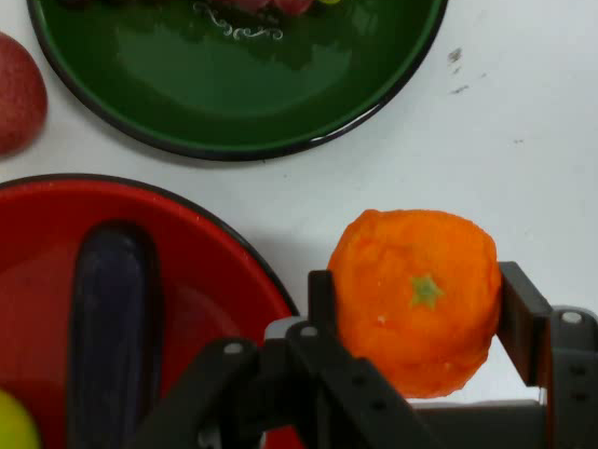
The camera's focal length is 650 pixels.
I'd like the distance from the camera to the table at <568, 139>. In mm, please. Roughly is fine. 353 millimetres
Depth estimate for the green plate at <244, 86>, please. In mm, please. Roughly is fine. 355 millimetres
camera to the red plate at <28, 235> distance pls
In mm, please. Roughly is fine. 329 millimetres
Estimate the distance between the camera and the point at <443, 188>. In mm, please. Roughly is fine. 348 millimetres
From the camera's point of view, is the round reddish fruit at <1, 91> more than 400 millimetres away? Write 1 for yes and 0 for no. 0
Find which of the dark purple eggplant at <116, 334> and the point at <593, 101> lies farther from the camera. The point at <593, 101>
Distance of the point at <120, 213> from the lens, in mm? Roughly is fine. 317 millimetres
